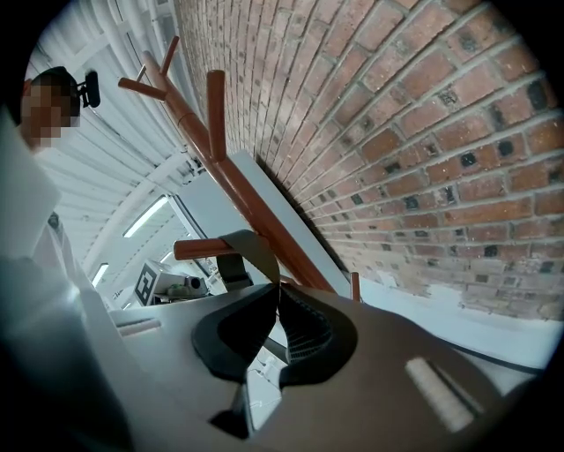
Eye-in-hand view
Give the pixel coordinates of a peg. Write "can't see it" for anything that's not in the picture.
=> 196,250
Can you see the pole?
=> Yes.
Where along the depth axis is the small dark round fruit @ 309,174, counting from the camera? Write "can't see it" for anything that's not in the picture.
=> can't see it
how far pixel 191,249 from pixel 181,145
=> Around 201.4 centimetres.
